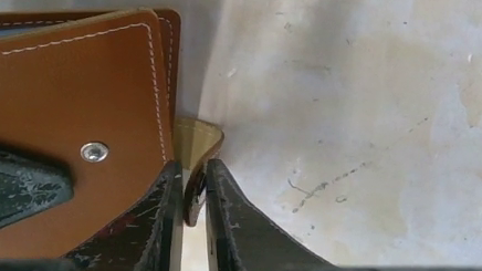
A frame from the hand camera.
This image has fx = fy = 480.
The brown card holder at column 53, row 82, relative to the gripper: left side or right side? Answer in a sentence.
Compared with the jaws, the brown card holder at column 53, row 82 is off to the left.
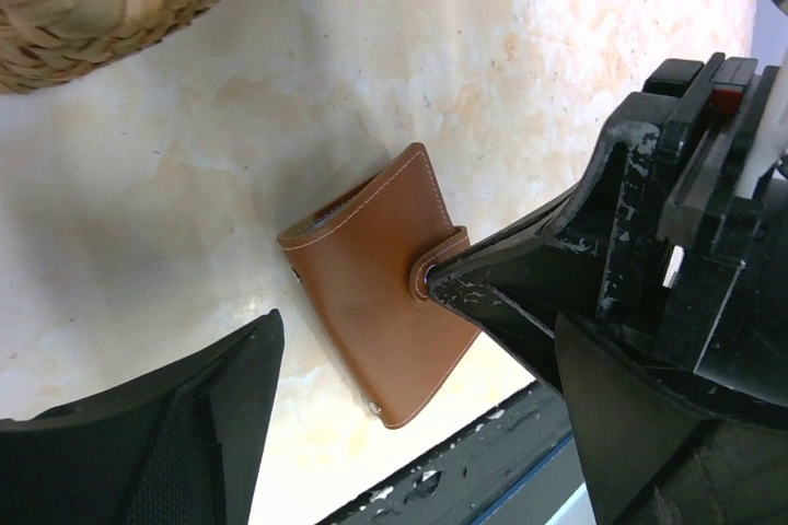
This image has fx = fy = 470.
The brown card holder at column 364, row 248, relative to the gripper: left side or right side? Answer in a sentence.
Compared with the jaws, the brown card holder at column 364, row 248 is off to the left.
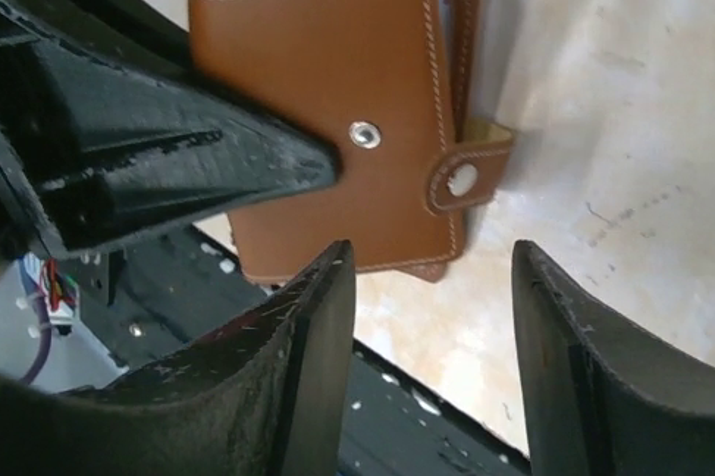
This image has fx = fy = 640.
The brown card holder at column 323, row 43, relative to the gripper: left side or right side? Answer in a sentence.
Compared with the jaws, the brown card holder at column 323, row 43 is off to the left.
